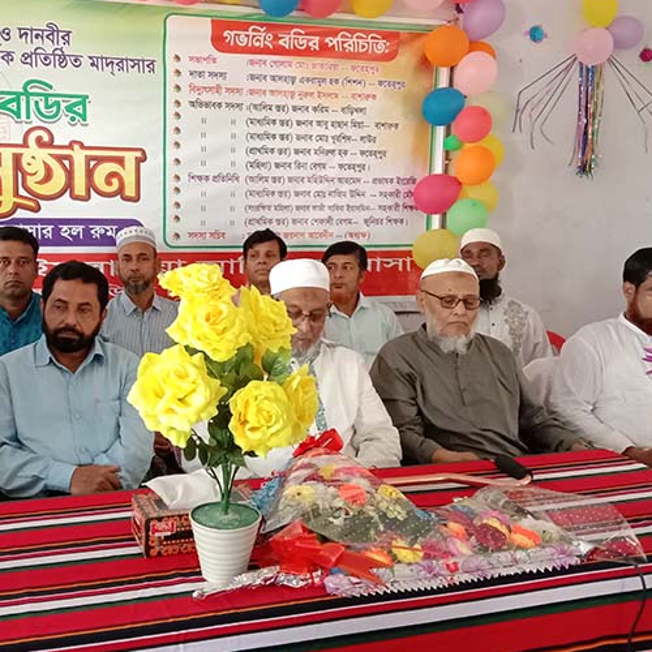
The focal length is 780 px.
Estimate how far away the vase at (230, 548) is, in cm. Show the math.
Endpoints: (219, 501), (219, 585)
True span ≈ 15.0 cm
Apparent span = 585 − 501 = 84 px
Depth = focal length × true span / apparent span = 780 × 15.0 / 84 = 139.3 cm
